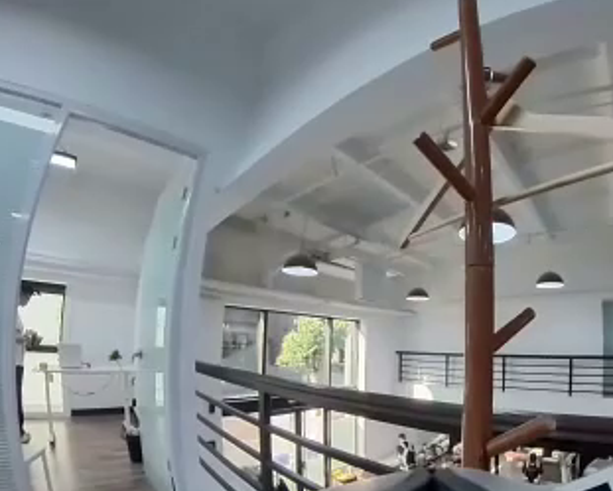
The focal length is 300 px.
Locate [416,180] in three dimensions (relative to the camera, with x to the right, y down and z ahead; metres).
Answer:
(1.420, -0.931, 3.919)

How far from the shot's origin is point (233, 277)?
4.880 m

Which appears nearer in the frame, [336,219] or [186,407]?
[186,407]

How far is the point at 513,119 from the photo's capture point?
11.86 inches

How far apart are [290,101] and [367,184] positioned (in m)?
2.334

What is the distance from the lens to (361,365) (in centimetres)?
588.3

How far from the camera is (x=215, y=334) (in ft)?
15.642

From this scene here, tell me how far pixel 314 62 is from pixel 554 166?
3.211 meters

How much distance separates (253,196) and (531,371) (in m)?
5.234

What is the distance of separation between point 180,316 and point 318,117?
1.372 metres

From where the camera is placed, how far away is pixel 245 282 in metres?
4.942

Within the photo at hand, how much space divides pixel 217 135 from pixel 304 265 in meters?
2.135

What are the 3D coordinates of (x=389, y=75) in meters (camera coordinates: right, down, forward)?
(0.273, -0.676, 1.126)

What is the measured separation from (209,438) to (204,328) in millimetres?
1660

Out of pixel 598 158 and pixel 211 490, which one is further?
pixel 598 158

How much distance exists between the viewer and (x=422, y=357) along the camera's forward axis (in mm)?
5707

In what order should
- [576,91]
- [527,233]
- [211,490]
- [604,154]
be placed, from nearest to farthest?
1. [211,490]
2. [576,91]
3. [604,154]
4. [527,233]

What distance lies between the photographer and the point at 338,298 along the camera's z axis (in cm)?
551.9

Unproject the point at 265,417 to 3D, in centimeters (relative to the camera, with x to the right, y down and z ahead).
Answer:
(-23.8, 76.9, 129.2)

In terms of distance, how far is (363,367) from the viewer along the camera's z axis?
19.144 feet

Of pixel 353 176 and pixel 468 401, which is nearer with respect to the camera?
pixel 468 401

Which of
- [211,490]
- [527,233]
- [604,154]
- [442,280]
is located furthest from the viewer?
[442,280]

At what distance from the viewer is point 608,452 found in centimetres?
27.0
